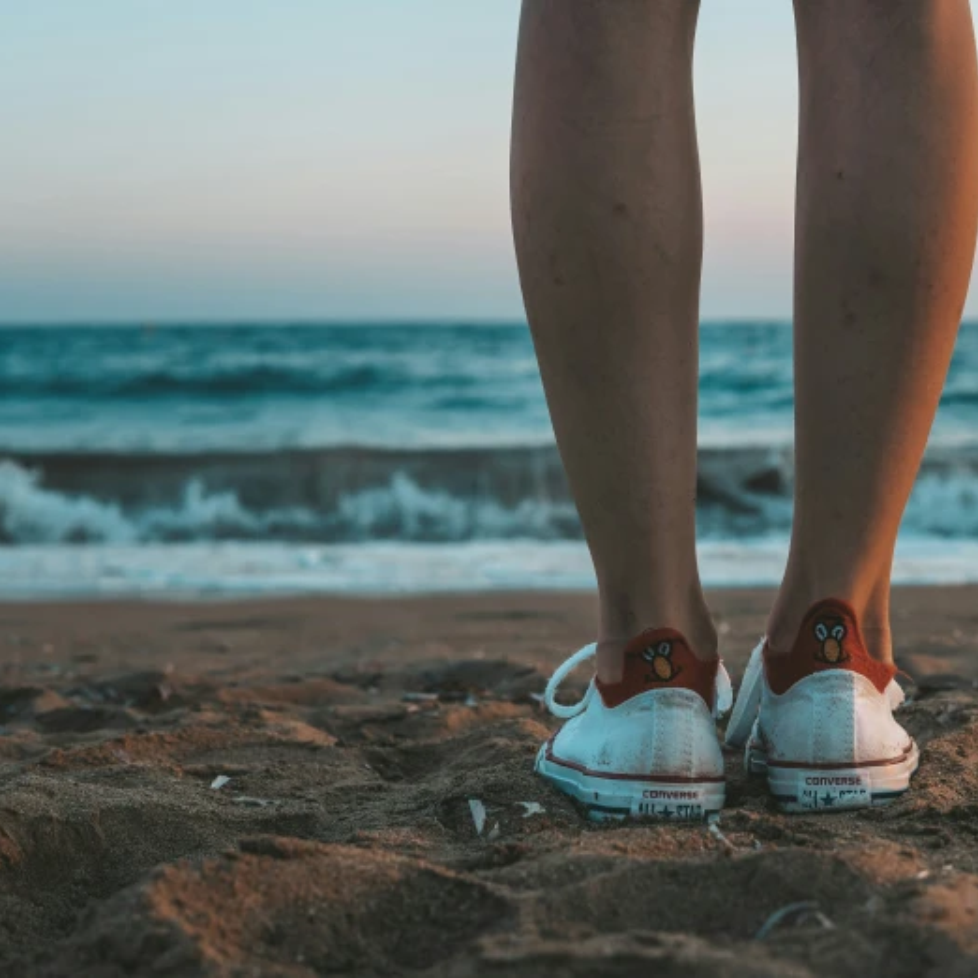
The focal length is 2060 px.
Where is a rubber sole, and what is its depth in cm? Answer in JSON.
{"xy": [634, 795], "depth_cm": 102.7}
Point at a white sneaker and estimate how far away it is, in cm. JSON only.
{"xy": [823, 718], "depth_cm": 104.2}
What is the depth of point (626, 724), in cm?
103.9
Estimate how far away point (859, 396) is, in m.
1.023
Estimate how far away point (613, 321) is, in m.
0.999
